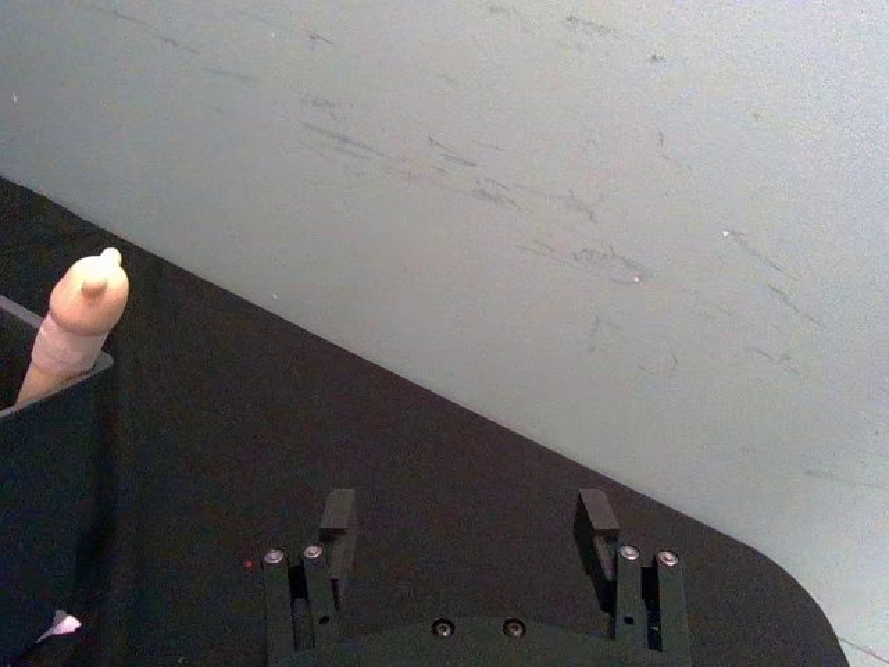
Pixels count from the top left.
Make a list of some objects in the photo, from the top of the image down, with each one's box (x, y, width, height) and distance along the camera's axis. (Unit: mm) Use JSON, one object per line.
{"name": "beige rubber doll", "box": [17, 247, 112, 156], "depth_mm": 141}
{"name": "black plastic bin", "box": [0, 296, 113, 368], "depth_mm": 156}

